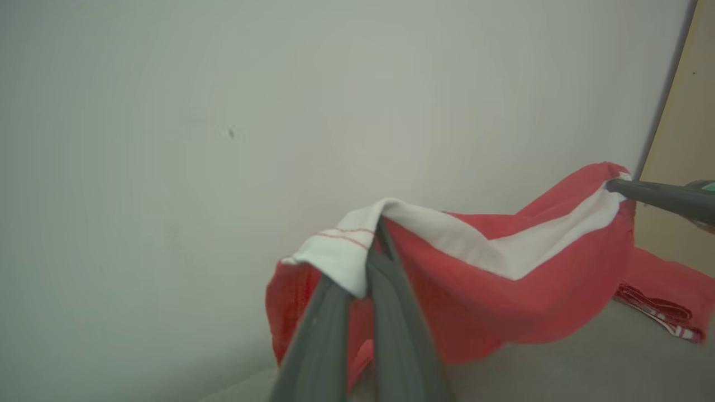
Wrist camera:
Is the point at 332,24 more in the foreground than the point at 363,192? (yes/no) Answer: yes
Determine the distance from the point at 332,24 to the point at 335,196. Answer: They're about 23.5 centimetres apart.
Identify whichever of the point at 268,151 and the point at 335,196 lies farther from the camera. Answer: I'd go with the point at 335,196.
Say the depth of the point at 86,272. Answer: The point at 86,272 sits about 29.8 centimetres away.
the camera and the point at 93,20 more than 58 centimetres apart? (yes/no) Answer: no
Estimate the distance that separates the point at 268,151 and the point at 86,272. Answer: About 25.6 centimetres, straight-line.
